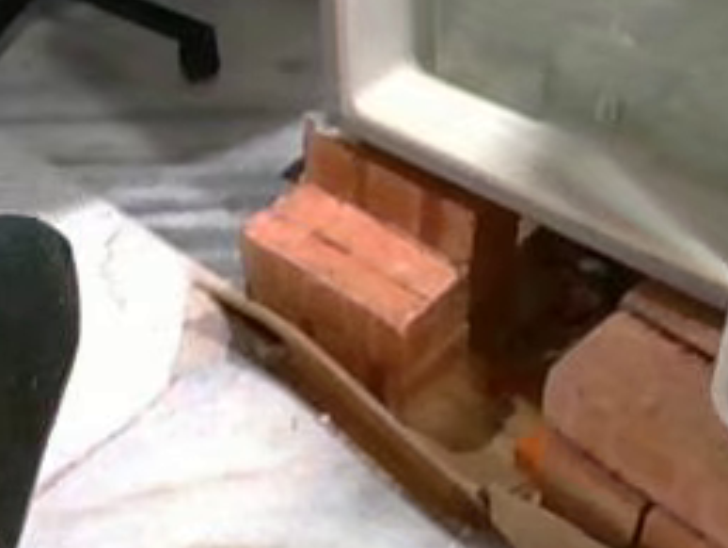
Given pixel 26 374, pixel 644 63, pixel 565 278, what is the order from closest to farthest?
pixel 26 374 < pixel 644 63 < pixel 565 278

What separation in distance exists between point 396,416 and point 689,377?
10.52 inches

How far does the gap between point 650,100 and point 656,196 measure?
73 millimetres

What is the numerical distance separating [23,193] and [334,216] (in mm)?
419

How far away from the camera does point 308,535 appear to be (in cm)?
92.1

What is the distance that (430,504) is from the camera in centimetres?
93.5

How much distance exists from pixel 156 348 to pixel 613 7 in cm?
52.0

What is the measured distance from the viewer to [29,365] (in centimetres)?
9.0

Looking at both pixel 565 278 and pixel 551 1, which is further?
pixel 565 278

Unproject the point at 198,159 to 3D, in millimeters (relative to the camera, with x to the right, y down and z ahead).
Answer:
(-186, -129, 1272)

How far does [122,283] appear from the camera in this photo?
1.132 m

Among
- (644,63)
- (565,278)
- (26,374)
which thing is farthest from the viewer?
(565,278)

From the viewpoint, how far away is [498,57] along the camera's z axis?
923 mm

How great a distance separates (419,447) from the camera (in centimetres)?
91.8

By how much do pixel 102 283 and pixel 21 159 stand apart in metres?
0.244

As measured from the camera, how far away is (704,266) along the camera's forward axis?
811 millimetres

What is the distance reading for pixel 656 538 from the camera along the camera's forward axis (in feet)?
2.616

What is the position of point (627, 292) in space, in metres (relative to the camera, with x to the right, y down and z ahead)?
(0.215, 0.014, 0.936)

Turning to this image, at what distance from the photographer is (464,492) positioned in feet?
2.960

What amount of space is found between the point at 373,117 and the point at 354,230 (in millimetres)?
107

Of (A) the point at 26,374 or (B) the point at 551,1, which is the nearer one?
(A) the point at 26,374

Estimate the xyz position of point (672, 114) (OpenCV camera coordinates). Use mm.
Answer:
(231, -120, 849)
